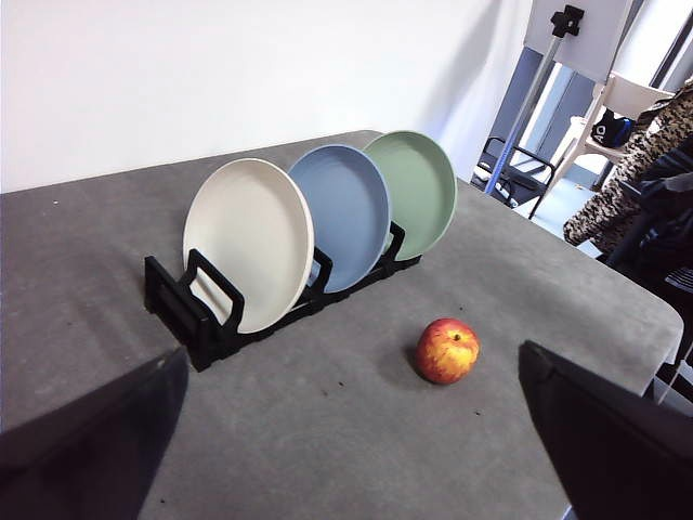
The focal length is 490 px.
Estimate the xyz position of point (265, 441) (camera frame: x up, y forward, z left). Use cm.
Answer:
(-18.0, 49.1, 8.8)

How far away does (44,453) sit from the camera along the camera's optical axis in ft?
0.20

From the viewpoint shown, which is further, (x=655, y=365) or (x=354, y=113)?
(x=354, y=113)

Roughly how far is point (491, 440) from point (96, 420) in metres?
0.55

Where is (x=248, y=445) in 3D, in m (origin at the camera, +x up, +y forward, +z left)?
(-0.181, 0.482, 0.104)

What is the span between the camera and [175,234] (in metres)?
0.72

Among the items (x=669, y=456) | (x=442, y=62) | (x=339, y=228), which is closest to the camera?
(x=669, y=456)

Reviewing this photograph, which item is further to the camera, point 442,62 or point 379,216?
point 442,62

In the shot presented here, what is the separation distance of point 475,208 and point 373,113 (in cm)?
38.1

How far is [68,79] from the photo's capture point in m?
0.67

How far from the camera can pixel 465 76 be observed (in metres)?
1.41

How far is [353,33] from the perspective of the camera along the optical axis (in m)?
1.00

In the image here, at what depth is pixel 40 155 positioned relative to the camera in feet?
2.32

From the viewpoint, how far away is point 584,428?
8.7 centimetres

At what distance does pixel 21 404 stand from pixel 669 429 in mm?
544

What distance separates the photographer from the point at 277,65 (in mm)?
918

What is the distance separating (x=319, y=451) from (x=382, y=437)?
0.07m
